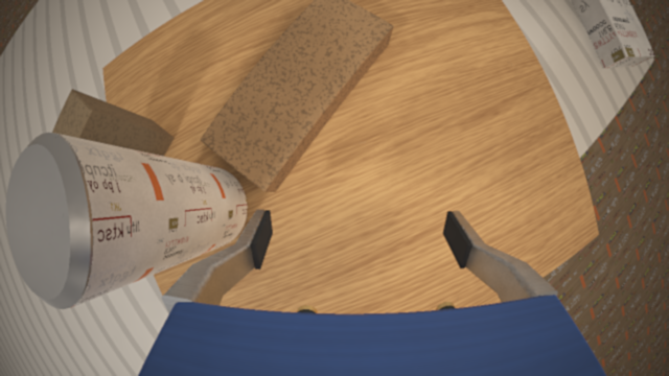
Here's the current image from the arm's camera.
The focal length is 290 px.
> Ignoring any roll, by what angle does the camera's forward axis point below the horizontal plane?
88 deg
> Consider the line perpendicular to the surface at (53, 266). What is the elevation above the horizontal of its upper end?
90 deg
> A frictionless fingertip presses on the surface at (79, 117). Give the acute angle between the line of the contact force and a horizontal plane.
89 deg
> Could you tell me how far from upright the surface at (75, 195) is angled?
45 deg
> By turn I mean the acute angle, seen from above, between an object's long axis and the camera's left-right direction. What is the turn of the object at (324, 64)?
54 deg
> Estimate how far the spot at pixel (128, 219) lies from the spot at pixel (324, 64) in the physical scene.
5.1 inches
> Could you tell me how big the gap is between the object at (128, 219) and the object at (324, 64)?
0.3 inches
